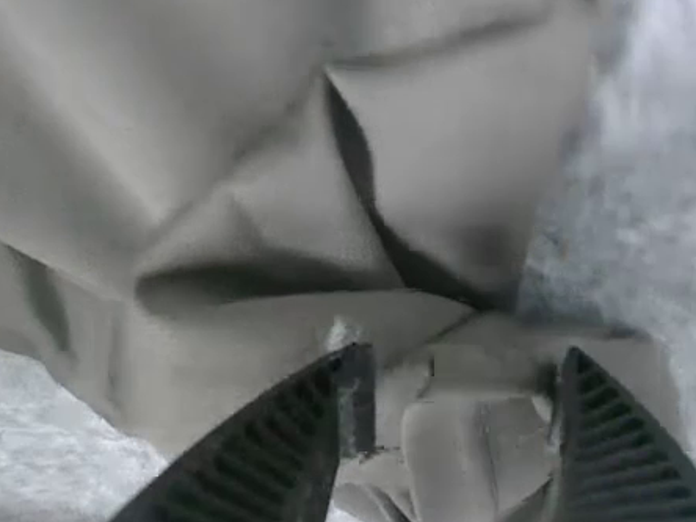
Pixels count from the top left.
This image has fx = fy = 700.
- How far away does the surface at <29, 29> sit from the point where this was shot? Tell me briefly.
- The surface at <29, 29> sits 0.150 m from the camera.
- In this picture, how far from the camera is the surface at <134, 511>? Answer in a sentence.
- Along the camera's viewing axis, the surface at <134, 511> is 0.090 m out.
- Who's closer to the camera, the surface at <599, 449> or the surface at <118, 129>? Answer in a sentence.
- Of the two, the surface at <599, 449> and the surface at <118, 129>, the one nearest the camera is the surface at <599, 449>.
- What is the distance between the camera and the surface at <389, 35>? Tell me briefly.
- The surface at <389, 35> sits 0.136 m from the camera.
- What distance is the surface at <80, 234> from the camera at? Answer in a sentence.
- Along the camera's viewing axis, the surface at <80, 234> is 0.166 m out.
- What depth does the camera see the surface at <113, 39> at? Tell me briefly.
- The surface at <113, 39> sits 0.148 m from the camera.
